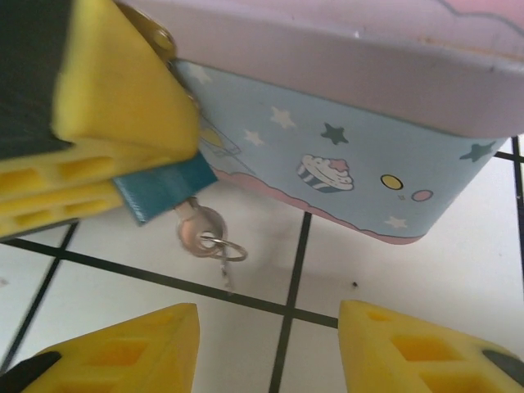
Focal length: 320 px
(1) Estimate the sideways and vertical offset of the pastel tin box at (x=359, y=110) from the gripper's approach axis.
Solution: 20 millimeters to the right, 58 millimeters up.
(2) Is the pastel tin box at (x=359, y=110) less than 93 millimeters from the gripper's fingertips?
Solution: Yes.
